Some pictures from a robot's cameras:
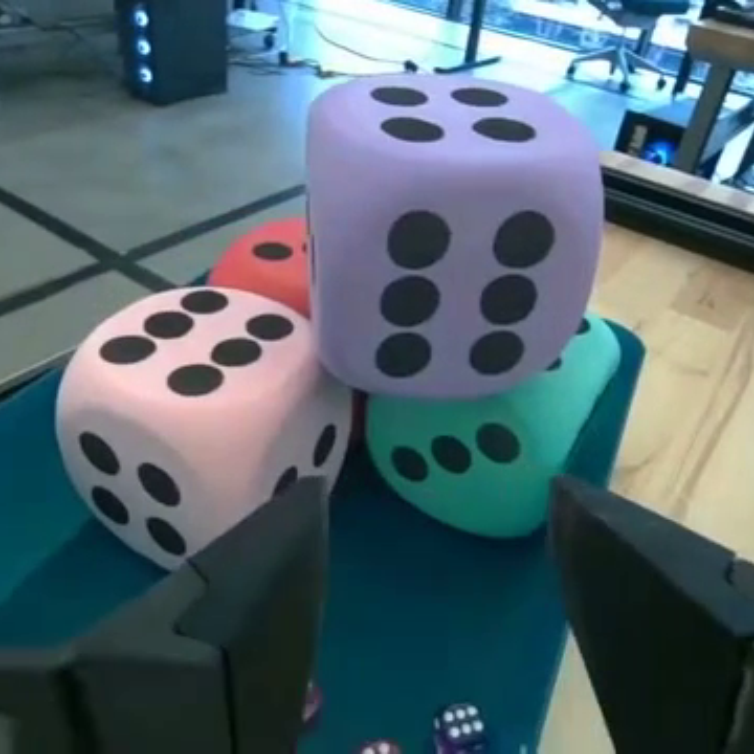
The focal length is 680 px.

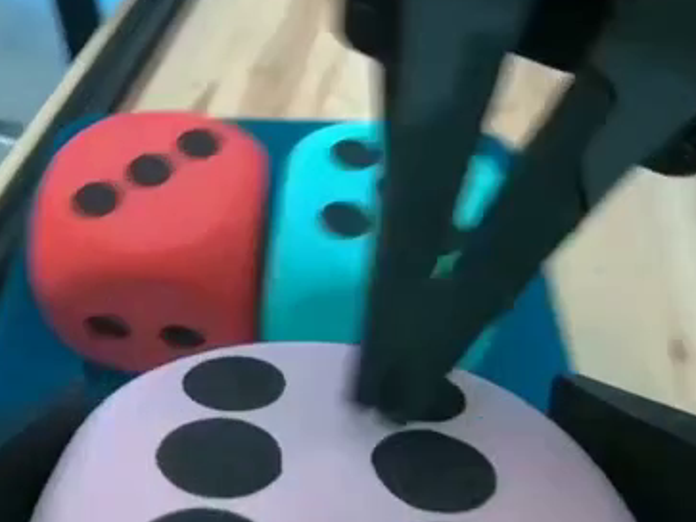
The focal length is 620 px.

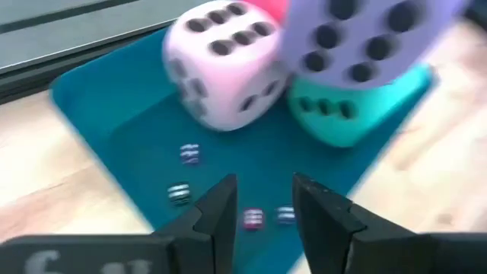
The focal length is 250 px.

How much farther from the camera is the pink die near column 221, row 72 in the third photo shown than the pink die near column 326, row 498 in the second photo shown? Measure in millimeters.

92 millimeters

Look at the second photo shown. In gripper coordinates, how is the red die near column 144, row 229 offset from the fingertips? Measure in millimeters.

52 millimeters left, then 5 millimeters up, then 101 millimeters forward

